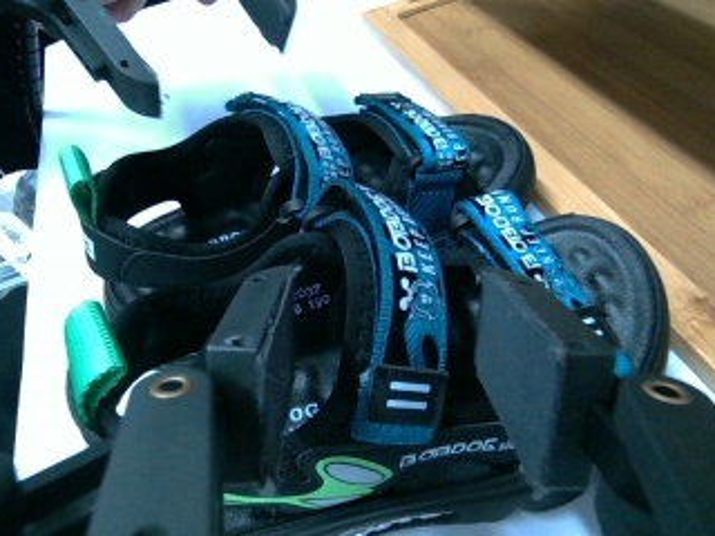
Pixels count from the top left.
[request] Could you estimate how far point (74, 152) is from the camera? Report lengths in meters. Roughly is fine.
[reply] Estimated at 0.14 meters.
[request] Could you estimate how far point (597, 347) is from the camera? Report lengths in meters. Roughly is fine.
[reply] Estimated at 0.07 meters.
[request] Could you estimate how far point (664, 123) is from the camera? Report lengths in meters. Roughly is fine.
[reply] Estimated at 0.25 meters.
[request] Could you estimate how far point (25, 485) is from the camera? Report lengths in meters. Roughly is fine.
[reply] Estimated at 0.06 meters.
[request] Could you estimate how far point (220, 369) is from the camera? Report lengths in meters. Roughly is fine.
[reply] Estimated at 0.07 meters.
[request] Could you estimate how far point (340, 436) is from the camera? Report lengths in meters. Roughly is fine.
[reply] Estimated at 0.10 meters.
